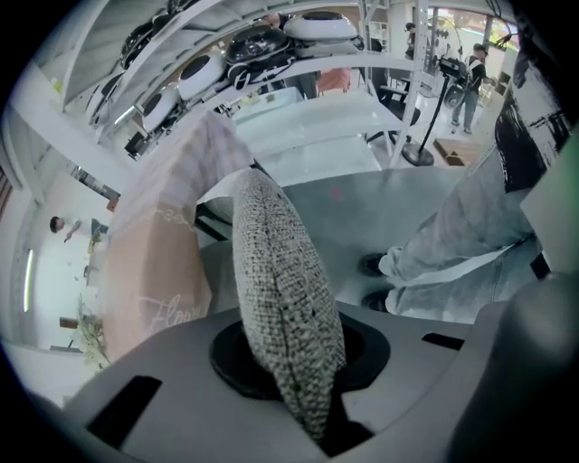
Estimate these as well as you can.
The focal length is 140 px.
I'd like the distance from the camera to the point at (x=327, y=171). Answer: The point at (x=327, y=171) is at a depth of 1161 millimeters.
Work out how far the point at (x=311, y=156) is from the camera's viewpoint. Answer: In camera coordinates, the point at (x=311, y=156) has a depth of 1273 millimeters.
Let me check the distance from the point at (x=368, y=246) to the point at (x=366, y=227). Answer: A string stretched from the point at (x=368, y=246) to the point at (x=366, y=227) would measure 119 millimeters.
What's the distance from my viewpoint to the point at (x=342, y=268)? Answer: The camera sees the point at (x=342, y=268) at a depth of 745 millimeters.
What's the camera's distance to the point at (x=371, y=276)? Answer: The point at (x=371, y=276) is at a depth of 683 millimeters.
Could you estimate how far the point at (x=367, y=261) is from the camera? Answer: From the lens, the point at (x=367, y=261) is about 703 millimeters away.
